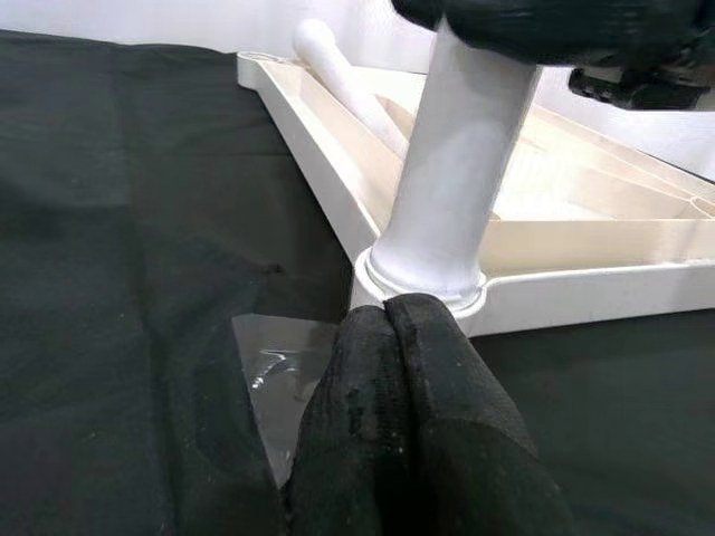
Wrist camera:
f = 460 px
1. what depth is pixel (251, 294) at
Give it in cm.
20.6 cm
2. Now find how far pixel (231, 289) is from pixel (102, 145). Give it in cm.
17.9 cm
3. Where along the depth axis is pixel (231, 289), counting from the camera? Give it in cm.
20.7 cm
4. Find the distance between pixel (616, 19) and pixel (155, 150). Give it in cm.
29.8 cm
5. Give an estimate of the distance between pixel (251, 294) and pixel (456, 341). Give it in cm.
14.7 cm
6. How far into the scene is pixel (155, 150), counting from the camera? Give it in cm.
31.7 cm
